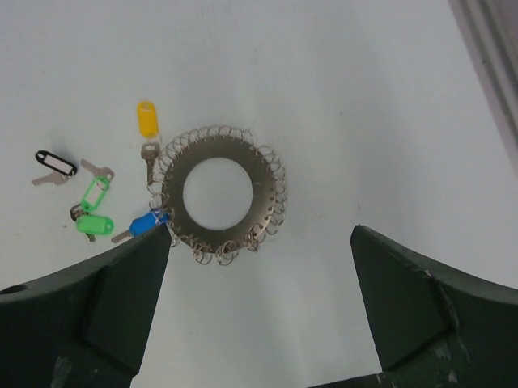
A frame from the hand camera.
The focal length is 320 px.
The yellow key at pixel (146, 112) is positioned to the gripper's left.
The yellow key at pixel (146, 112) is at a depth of 390 millimeters.
